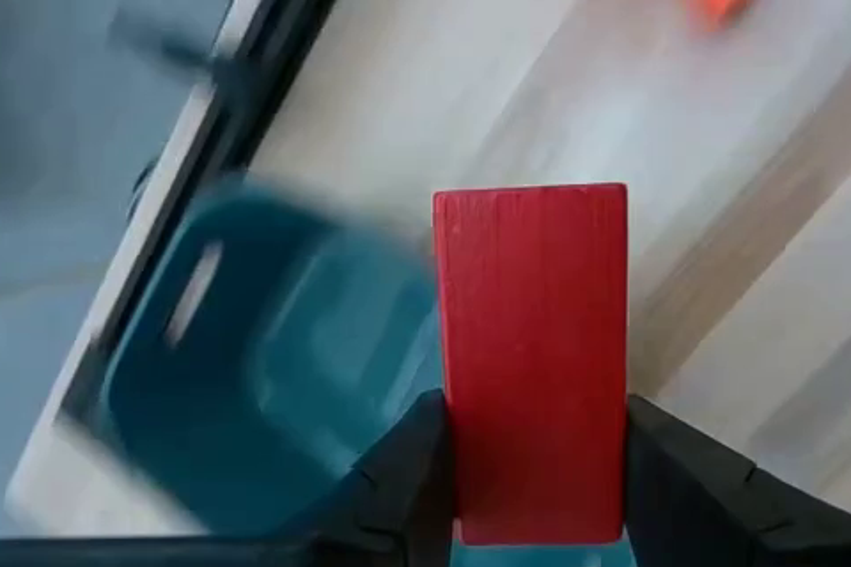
Which way should you move, and how far in each direction, so you point directly at the red block at x=530, y=241? A rough figure will do. Answer: Left: 2 millimeters, then up: 37 millimeters.
